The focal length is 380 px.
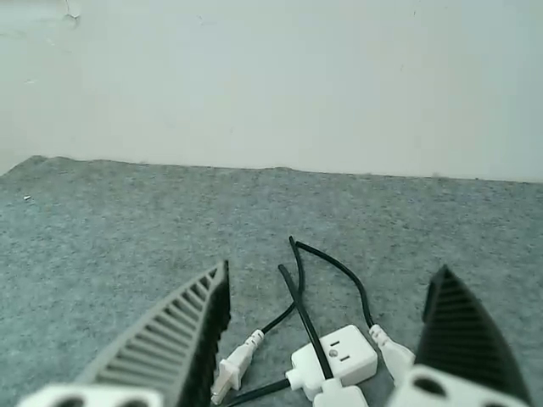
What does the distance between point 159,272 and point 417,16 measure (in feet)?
1.121

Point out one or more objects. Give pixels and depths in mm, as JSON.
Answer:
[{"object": "white outlet socket", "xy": [344, 357], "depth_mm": 237}]

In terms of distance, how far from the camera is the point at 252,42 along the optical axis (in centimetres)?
41.4

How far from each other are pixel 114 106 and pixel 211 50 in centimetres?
15.3

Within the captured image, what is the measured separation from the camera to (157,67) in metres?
0.449

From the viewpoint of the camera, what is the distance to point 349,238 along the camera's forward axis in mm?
368

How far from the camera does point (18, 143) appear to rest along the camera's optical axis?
0.549 m

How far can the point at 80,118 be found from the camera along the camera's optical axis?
0.507 meters

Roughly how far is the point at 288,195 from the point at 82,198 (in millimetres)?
241

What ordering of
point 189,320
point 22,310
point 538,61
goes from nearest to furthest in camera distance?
point 189,320, point 22,310, point 538,61

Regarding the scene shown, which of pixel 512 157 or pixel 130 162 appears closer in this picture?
pixel 512 157

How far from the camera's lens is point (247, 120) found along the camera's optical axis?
468mm

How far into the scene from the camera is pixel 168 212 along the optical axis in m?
0.421

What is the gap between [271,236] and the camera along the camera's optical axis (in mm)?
376

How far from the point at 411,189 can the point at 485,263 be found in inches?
5.26

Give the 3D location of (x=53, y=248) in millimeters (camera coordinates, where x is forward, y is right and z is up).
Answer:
(374, -211, -43)

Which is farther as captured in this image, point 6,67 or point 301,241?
point 6,67

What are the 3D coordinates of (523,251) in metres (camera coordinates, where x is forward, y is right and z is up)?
(0.337, 0.220, -0.041)
